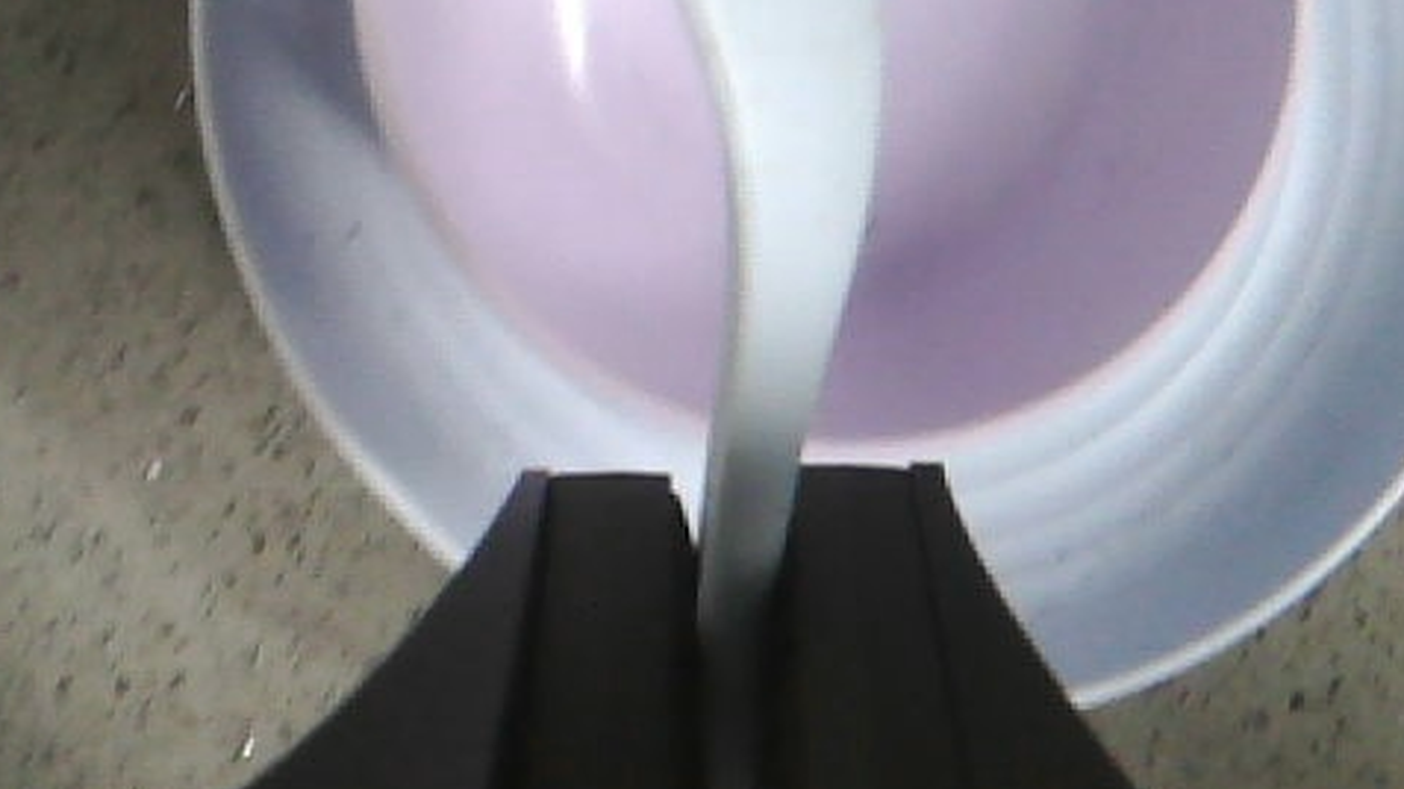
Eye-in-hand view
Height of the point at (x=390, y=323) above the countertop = 2.2 centimeters
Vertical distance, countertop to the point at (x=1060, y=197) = 3.8 centimeters
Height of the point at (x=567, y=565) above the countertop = 15.9 centimeters
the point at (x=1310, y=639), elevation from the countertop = 0.0 centimeters
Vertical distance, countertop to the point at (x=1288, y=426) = 2.1 centimeters
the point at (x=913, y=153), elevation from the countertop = 1.8 centimeters
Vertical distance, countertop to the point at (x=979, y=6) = 2.4 centimeters
